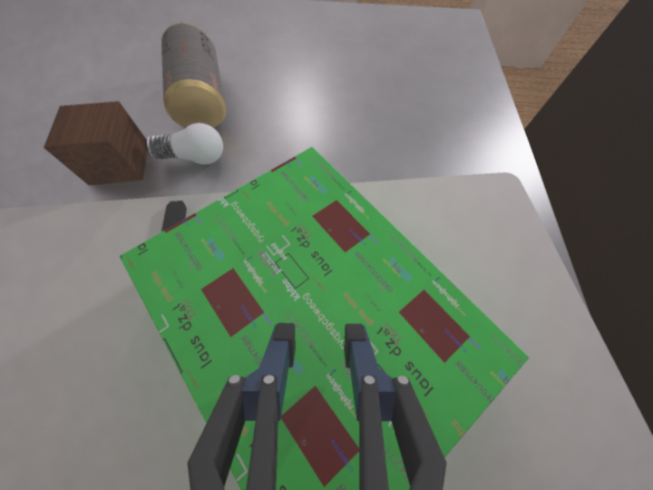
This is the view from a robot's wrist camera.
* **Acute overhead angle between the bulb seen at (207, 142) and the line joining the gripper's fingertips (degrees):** 7°
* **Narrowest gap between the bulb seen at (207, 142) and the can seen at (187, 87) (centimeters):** 2.1 cm
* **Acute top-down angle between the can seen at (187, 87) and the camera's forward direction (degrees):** 18°
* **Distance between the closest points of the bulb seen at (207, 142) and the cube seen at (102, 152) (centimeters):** 1.9 cm
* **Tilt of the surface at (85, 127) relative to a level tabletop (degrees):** 0°
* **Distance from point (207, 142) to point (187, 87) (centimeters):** 6.3 cm
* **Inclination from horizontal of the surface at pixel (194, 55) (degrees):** 24°
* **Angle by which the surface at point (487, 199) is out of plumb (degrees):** 90°
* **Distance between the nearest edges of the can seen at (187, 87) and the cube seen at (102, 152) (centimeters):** 3.7 cm
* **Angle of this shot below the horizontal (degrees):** 64°
